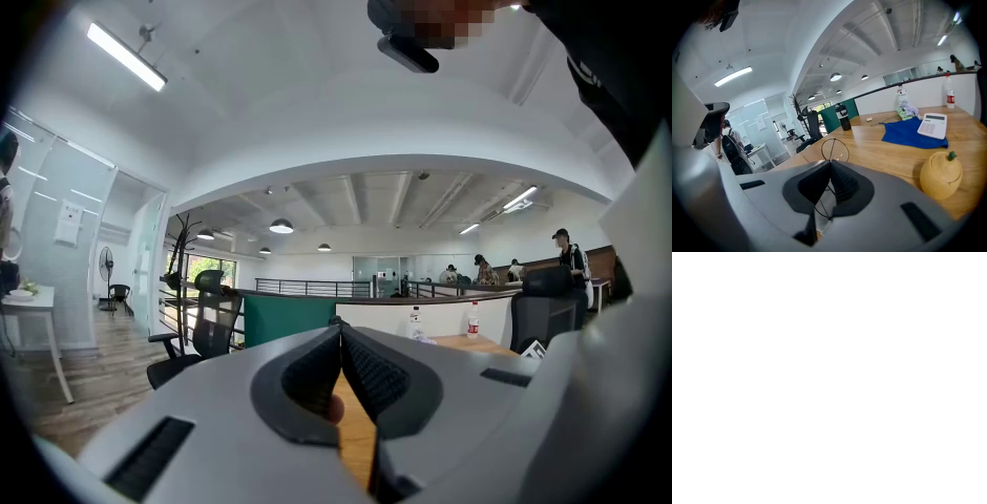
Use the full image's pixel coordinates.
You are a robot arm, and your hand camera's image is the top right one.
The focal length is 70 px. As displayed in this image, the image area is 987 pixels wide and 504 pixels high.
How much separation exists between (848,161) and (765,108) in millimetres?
3293

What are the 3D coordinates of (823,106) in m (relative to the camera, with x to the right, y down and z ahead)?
(-0.427, -1.246, 5.226)

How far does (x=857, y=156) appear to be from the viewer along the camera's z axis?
25.3 centimetres

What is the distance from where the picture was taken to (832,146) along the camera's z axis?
39.1cm

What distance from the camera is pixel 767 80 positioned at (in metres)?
2.16

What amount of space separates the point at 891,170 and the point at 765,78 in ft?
12.58

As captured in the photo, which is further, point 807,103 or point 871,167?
point 807,103

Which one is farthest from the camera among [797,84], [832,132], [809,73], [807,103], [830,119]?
[807,103]

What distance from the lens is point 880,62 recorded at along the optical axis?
303.6cm

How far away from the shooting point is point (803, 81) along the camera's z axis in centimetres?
367.4

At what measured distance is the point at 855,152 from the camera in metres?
0.28

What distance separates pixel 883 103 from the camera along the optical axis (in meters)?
0.57

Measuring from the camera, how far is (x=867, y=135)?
363mm

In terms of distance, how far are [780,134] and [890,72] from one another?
285.36 inches

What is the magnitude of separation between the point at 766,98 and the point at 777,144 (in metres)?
1.81

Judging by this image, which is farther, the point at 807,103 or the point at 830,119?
the point at 807,103

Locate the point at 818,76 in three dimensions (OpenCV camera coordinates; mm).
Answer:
(-606, -2768, 3891)
